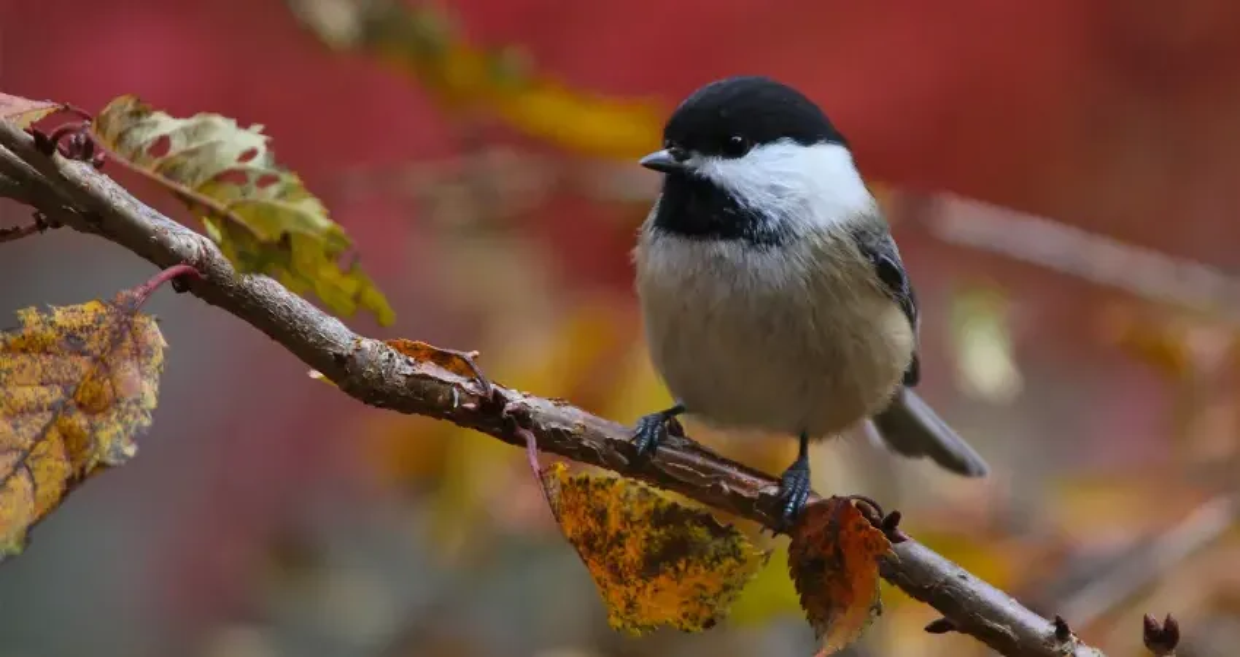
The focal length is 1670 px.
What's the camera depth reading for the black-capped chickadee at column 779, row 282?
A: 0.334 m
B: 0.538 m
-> A: 0.334 m
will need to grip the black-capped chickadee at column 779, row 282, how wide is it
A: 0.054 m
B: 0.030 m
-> A: 0.054 m
